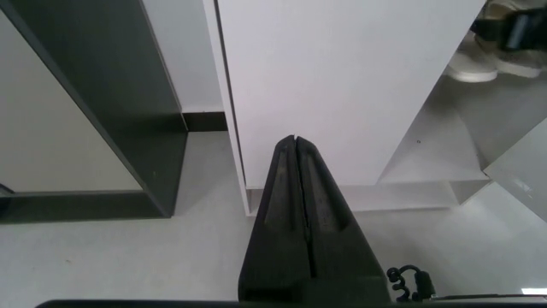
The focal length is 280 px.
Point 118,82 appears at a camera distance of 45.0 centimeters.
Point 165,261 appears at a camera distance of 61.5 centimeters.
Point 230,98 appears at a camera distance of 37.3 centimeters.
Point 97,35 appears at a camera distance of 39.9 centimeters.
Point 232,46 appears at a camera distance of 31.1 centimeters.
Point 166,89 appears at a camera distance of 64.9 centimeters.
